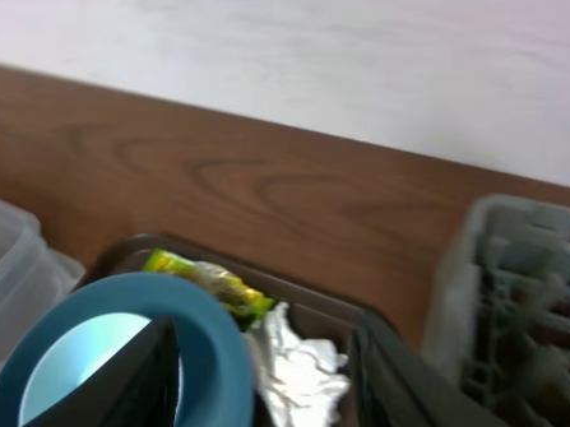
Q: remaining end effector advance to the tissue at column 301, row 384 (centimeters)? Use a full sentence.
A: Along the tool axis, the tissue at column 301, row 384 sits beyond the tool tip by 15.0 cm.
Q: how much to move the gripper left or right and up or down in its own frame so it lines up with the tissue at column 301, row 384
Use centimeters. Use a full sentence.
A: It's 3.3 cm to the right and 18.5 cm down in the gripper's frame.
